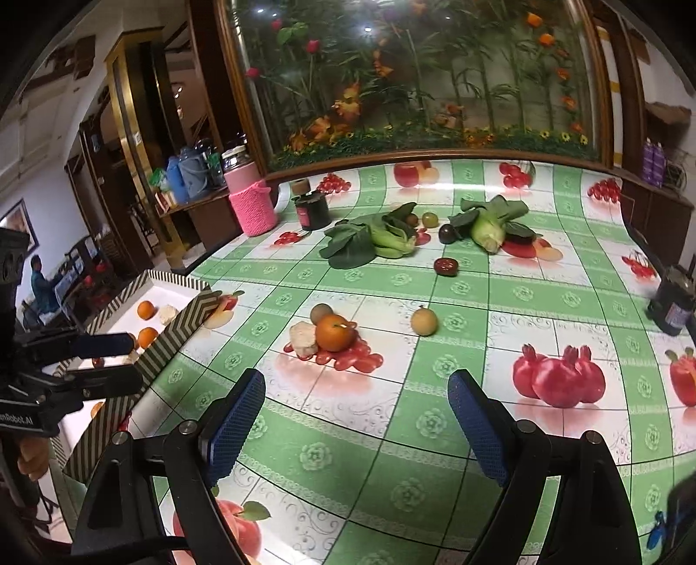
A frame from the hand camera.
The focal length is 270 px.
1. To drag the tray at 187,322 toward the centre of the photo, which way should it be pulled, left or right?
Right
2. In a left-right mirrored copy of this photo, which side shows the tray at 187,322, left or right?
Right
